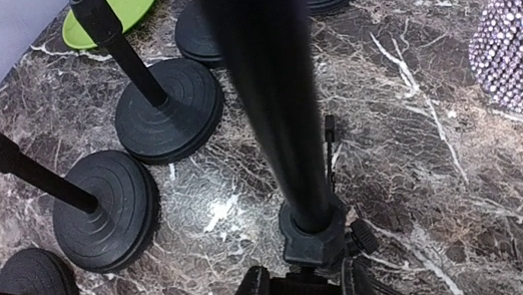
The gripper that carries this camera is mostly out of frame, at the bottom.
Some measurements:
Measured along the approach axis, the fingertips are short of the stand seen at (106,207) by 0.12 m.
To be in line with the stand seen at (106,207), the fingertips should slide 0.16 m left.
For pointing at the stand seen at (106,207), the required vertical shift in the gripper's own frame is down.
